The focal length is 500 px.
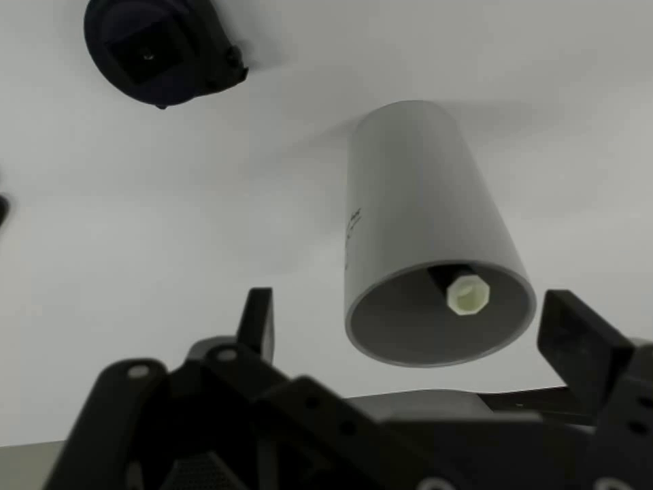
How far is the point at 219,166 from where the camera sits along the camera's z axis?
0.322m

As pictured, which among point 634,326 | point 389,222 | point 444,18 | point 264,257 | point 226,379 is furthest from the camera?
point 634,326

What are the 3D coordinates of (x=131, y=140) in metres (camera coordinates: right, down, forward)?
(-0.120, -0.064, 0.305)

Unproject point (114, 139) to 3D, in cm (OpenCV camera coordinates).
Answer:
(-13.0, -6.5, 30.4)

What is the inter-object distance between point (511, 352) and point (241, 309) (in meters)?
0.271

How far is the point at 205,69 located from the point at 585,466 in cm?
22.3

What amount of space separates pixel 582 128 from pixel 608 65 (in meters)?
0.041

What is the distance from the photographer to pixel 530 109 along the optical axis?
0.975 ft

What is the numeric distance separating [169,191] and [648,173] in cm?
32.1

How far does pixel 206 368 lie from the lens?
0.110m

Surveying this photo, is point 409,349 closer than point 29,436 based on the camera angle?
Yes

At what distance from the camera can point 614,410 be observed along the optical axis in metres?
0.091

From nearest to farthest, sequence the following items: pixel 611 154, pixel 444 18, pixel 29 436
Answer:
pixel 444 18 → pixel 611 154 → pixel 29 436

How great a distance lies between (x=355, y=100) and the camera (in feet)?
0.950

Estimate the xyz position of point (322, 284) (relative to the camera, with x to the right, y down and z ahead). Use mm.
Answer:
(-3, 33, 417)

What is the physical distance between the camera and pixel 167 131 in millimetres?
301

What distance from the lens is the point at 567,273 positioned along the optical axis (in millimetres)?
413

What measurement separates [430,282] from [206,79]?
15.7cm

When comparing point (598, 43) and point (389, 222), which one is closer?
point (389, 222)

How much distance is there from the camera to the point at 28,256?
1.247 ft

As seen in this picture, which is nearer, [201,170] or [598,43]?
[598,43]

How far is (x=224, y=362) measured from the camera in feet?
0.366

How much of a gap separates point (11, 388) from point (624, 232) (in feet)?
1.993
